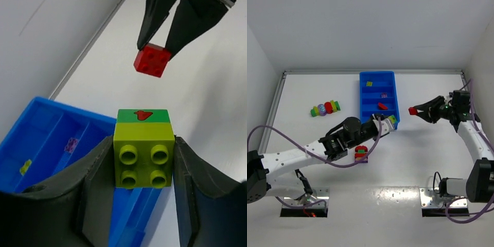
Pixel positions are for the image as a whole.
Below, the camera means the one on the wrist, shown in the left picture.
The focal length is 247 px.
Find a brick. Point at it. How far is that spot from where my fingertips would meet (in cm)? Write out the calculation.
Where the fingertips would meet: at (144, 141), depth ~ 14.9 cm
Brick: at (144, 159), depth ~ 12.7 cm
Forward = object depth - fingertip depth = 12.7 - 14.9 = -2.2 cm
Right of the fingertips ~ 0.1 cm
Down from the fingertips ~ 0.7 cm
Total distance = sqrt(forward**2 + right**2 + down**2) = sqrt((-2.2)**2 + 0.1**2 + 0.7**2) = 2.3 cm
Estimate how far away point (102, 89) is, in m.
0.594
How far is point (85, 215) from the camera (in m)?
0.077
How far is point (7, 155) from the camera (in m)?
0.507
